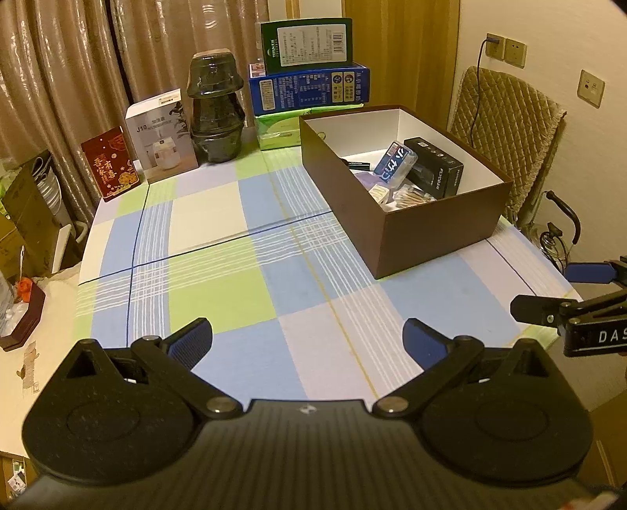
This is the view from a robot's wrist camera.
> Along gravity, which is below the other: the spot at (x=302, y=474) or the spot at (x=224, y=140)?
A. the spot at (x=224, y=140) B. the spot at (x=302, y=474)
A
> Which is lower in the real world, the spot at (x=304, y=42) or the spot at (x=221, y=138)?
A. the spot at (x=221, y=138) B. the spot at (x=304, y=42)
A
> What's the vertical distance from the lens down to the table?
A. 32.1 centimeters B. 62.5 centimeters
A
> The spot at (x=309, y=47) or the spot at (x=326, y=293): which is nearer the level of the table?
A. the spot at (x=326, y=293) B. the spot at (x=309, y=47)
A
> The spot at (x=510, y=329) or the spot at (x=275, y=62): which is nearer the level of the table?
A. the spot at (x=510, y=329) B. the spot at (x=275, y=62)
A
